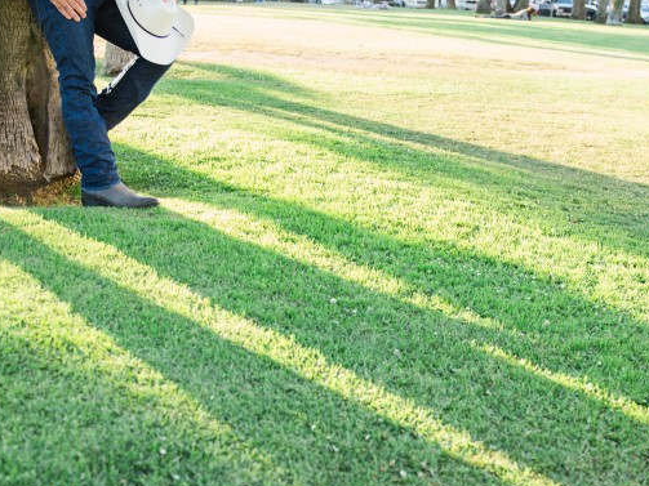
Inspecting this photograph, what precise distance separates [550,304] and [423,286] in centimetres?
54

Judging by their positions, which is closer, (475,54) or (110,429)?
(110,429)

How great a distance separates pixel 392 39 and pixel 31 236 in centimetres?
1695

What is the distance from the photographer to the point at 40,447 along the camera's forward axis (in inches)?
84.4

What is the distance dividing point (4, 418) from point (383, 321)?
1.51 m

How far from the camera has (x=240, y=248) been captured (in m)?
3.91

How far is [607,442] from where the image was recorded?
2542 mm

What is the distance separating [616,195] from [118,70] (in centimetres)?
645

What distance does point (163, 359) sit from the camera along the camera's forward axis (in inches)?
107

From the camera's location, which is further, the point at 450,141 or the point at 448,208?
the point at 450,141

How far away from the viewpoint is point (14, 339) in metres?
2.72

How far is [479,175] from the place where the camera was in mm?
6008

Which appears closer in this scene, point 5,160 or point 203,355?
point 203,355

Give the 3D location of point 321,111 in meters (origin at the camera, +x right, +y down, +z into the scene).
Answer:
(-0.03, -1.31, 8.42)

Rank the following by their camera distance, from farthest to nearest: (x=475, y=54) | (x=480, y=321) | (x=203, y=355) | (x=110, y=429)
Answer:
(x=475, y=54) > (x=480, y=321) > (x=203, y=355) > (x=110, y=429)

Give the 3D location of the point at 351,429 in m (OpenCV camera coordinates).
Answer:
(0.08, 0.55, 2.43)

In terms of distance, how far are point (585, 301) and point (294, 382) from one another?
5.31ft

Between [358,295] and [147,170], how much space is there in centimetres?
234

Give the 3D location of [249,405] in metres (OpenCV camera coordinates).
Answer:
(-0.23, 0.49, 2.49)

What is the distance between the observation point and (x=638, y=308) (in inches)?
145

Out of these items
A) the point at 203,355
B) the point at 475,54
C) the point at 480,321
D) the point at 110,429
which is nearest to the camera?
the point at 110,429

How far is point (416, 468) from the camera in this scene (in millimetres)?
2275

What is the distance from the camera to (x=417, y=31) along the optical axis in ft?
77.8
